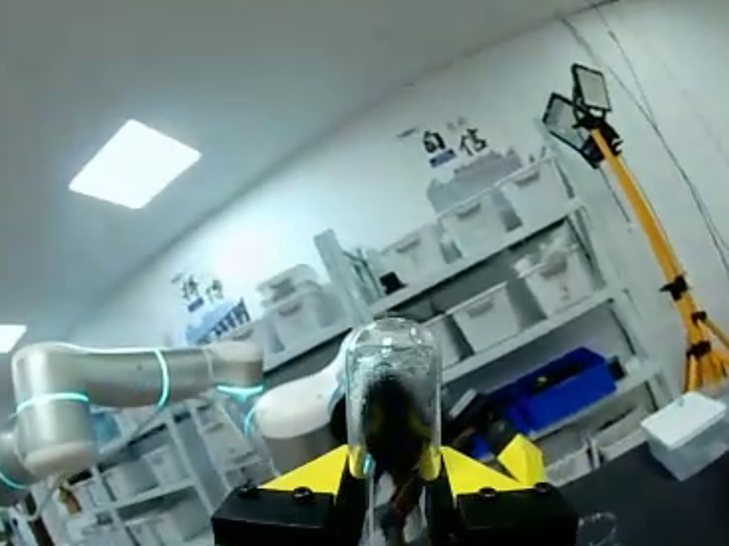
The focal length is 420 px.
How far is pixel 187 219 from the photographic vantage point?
2.92 m

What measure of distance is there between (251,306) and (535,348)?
181.7cm

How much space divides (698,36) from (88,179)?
4076 millimetres

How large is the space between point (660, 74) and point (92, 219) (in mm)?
3846

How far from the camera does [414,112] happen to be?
100.15 inches

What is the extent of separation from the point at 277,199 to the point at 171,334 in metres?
1.30

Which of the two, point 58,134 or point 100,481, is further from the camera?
point 100,481

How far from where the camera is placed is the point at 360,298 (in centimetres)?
197.4

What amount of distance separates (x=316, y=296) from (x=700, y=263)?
221.3 cm

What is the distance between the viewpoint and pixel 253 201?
9.336ft

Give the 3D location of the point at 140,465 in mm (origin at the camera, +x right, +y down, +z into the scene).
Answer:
(-1698, 1383, 2548)

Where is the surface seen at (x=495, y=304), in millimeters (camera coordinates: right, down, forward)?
(572, 136, 1772)

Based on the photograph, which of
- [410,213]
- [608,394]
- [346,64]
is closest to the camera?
[608,394]

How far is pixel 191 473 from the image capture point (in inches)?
84.13

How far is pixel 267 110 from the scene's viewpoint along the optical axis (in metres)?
2.27

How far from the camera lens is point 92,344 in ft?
10.81

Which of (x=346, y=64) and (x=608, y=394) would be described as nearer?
(x=608, y=394)

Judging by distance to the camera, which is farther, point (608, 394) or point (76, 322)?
point (76, 322)

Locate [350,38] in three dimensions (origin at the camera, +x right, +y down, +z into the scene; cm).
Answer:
(-9.4, -124.7, 198.4)

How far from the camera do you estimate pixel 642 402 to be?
180.0cm

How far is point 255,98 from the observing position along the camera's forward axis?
213.0cm

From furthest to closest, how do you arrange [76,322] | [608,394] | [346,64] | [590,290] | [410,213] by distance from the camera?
[76,322], [410,213], [346,64], [590,290], [608,394]

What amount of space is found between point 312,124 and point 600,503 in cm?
257.0
